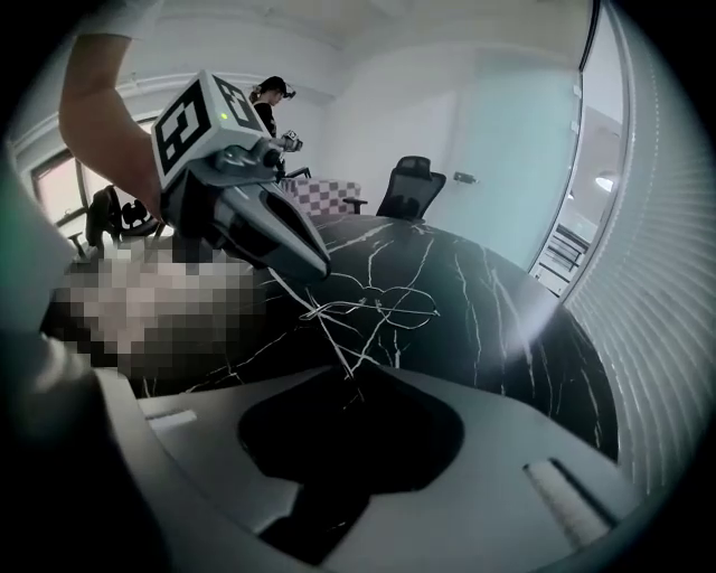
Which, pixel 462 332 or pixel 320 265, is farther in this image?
pixel 462 332

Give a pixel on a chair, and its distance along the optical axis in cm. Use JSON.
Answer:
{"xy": [408, 184], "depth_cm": 133.6}

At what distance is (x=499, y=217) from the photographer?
3.711 feet

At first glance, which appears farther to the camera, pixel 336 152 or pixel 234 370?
pixel 336 152

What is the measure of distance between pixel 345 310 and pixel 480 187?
1678mm

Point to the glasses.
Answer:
(377, 301)

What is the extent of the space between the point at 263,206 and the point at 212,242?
0.064 meters

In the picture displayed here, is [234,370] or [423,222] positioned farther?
[423,222]

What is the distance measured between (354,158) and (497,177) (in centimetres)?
171.9

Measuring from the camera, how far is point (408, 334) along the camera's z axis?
17.0 centimetres

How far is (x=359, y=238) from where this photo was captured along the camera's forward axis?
383mm

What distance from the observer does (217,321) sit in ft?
0.484

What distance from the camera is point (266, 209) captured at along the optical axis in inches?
4.69

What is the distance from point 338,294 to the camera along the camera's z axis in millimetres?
211

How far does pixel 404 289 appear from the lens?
0.236 m

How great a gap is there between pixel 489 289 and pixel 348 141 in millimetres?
2581

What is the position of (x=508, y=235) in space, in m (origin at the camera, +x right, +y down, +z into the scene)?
(1.288, -0.416, 1.129)

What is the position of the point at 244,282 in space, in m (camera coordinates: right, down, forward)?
(-0.154, -0.002, 0.204)

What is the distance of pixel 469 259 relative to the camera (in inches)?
14.72
